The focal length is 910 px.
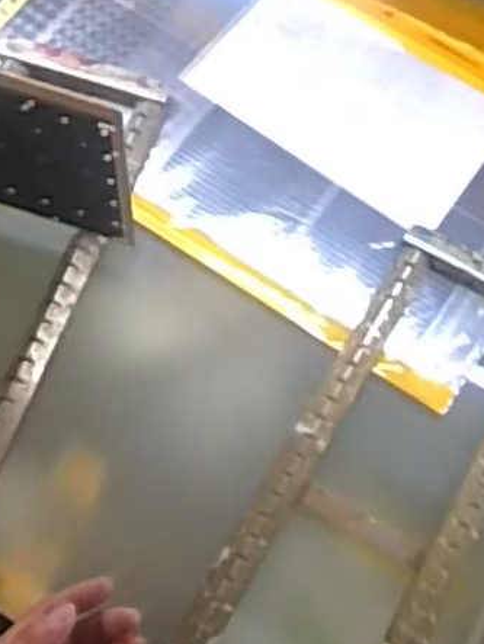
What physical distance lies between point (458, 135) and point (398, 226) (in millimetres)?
128

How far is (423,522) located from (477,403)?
118mm

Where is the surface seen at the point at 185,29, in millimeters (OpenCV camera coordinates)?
(-61, -313, 963)

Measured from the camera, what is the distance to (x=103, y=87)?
0.908 m

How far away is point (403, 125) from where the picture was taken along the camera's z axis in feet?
3.076

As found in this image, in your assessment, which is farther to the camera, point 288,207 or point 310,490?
point 288,207

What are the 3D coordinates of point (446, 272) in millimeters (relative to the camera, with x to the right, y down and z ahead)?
(195, -47, 855)

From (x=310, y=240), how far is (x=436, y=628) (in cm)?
36.8

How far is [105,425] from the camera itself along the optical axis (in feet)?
2.894

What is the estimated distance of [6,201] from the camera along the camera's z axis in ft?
2.863

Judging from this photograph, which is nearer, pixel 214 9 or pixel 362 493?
pixel 362 493

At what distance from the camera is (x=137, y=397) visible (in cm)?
88.9

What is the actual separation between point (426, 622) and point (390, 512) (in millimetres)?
93

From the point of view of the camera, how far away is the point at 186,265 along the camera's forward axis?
0.890m

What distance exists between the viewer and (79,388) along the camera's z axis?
0.871 metres

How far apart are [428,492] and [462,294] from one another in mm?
191

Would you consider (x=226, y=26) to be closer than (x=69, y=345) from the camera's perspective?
No

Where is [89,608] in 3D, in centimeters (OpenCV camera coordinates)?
(-9.6, 18.1, 59.9)

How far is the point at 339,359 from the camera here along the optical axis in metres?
0.822

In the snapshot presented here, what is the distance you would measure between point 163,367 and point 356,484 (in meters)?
0.224

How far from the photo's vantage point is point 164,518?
2.926 feet
